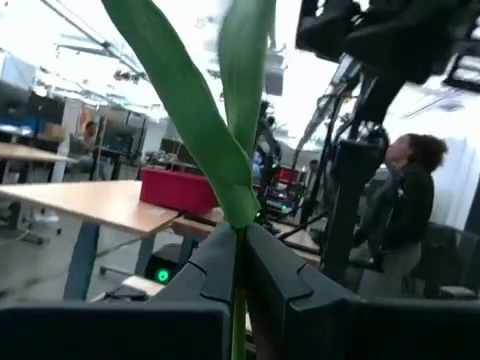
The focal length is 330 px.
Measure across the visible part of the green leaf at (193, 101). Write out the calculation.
Real span ≈ 1.4 cm
Edges: (169, 115), (210, 92)
Apparent span = sqrt((210 - 169)^2 + (115 - 92)^2) = 47 px
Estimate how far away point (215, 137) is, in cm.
9.5
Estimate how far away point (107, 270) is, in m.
2.868
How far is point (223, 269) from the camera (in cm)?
7.1
